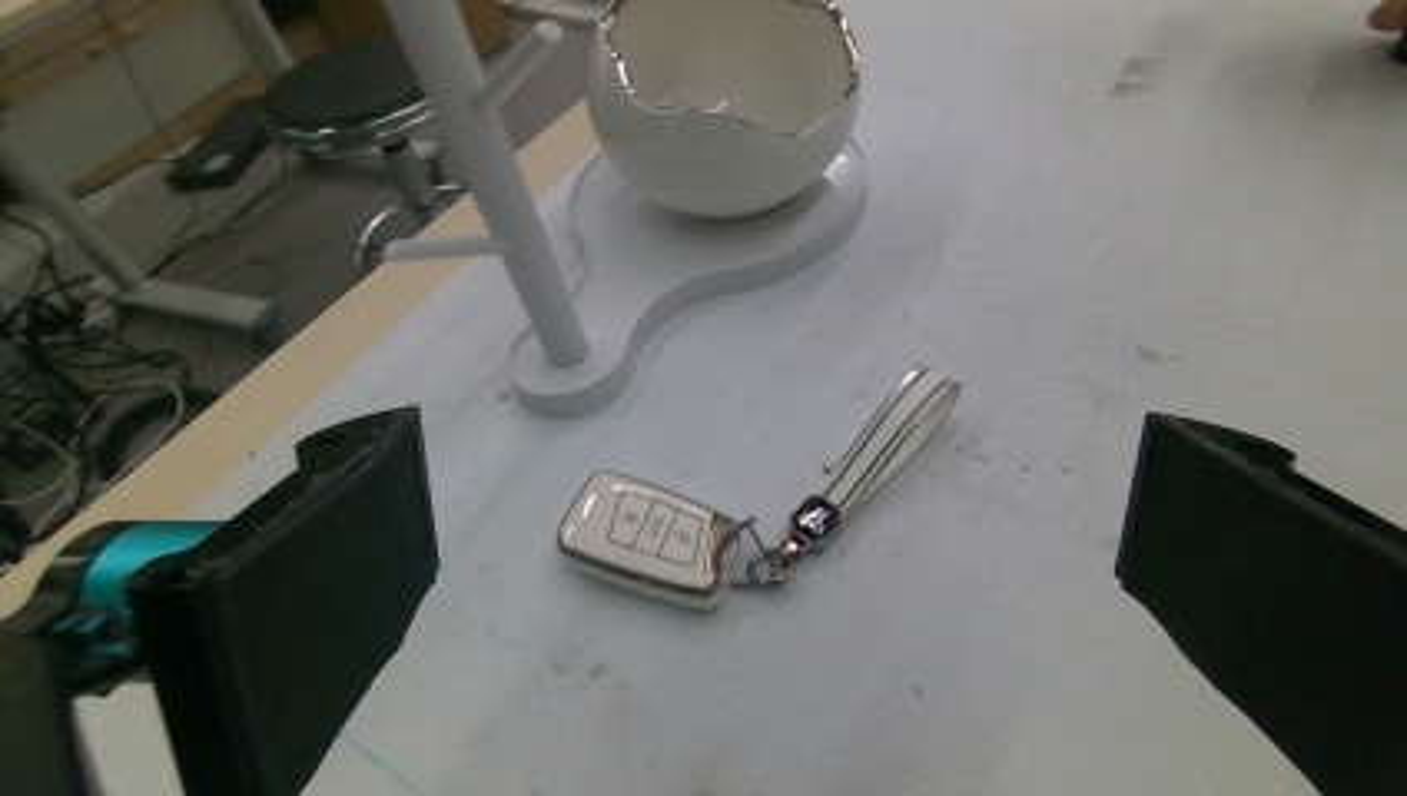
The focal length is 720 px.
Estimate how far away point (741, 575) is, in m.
0.259
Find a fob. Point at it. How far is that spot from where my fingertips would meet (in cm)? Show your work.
Where the fingertips would meet: pixel (765, 445), depth ≈ 11.4 cm
Fob: pixel (648, 538), depth ≈ 25.8 cm
Ahead = object depth − fingertip depth = 25.8 − 11.4 = 14.4 cm
Right of the fingertips ≈ -2.9 cm
Down from the fingertips ≈ 4.3 cm
Straight-line distance = √(ahead² + right² + down²) = √(14.4² + (-2.9)² + 4.3²) = 15.3 cm
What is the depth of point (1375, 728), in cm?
6.2
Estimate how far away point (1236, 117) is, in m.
0.399
